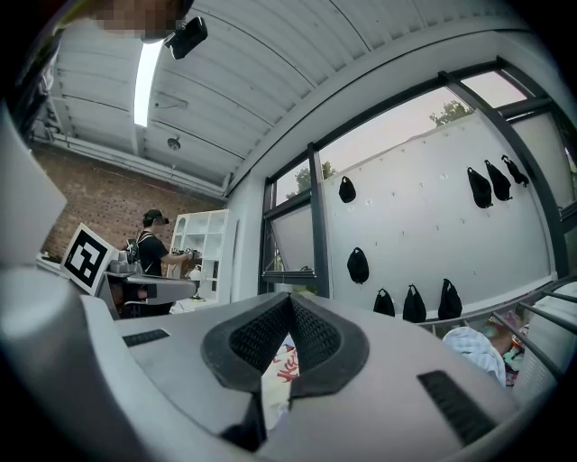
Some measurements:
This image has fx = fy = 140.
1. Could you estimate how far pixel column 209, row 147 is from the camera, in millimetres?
I'd estimate 1806 millimetres.
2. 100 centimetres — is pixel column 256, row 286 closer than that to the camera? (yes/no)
No
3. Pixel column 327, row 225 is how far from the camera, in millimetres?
Roughly 1192 millimetres from the viewpoint.
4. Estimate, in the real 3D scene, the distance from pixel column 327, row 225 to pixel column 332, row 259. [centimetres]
Estimated: 30.4 centimetres.
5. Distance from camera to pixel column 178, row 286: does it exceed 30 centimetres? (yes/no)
No
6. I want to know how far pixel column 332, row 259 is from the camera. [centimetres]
Maybe 108.6 centimetres.
